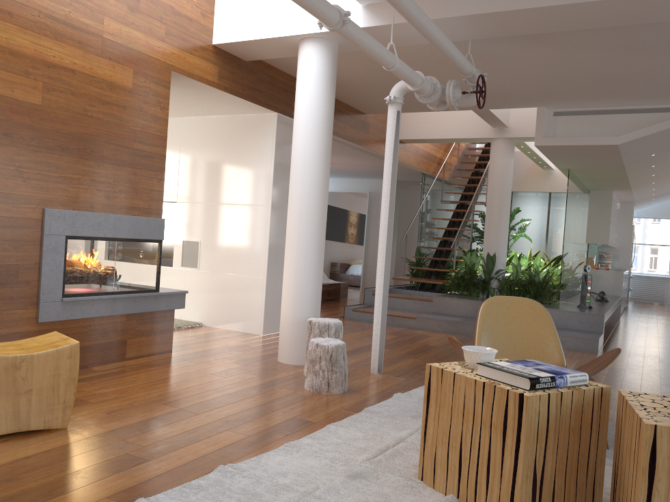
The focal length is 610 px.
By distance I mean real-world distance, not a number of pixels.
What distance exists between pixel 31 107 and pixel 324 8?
195 cm

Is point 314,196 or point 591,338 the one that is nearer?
point 314,196

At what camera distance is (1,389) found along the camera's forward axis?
278 centimetres

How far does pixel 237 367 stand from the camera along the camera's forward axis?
4.63 m

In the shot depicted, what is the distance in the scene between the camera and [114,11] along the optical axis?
4.26 m

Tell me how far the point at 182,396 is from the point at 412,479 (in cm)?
169

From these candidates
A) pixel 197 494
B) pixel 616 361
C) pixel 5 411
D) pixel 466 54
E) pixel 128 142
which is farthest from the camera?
pixel 616 361

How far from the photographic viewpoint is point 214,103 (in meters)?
5.90

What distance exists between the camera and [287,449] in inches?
114

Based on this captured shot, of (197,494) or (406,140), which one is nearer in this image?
(197,494)

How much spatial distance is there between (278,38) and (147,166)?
1478mm

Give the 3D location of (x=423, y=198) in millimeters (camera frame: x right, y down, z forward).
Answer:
(1533, -914, 10458)

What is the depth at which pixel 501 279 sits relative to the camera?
8.32 meters

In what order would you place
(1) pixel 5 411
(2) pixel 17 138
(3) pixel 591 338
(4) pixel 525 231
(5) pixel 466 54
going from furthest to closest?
(4) pixel 525 231 > (3) pixel 591 338 > (5) pixel 466 54 > (2) pixel 17 138 > (1) pixel 5 411

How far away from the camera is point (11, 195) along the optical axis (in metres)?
3.68

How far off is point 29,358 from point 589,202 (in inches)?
411

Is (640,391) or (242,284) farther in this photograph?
(242,284)

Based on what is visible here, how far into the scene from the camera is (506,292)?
8.15m

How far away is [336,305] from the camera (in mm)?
9438

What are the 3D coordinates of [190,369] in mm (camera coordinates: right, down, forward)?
(-1060, 871, 4453)

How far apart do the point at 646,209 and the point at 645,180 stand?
5.83 metres

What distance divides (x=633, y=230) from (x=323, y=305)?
25.9ft

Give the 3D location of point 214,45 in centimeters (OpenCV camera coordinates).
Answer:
(-104, -177, 522)
